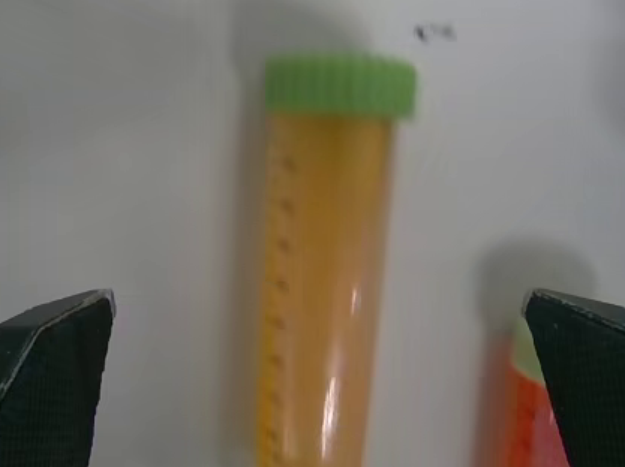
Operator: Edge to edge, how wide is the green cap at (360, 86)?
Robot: 12 mm
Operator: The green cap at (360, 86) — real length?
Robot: 33 mm
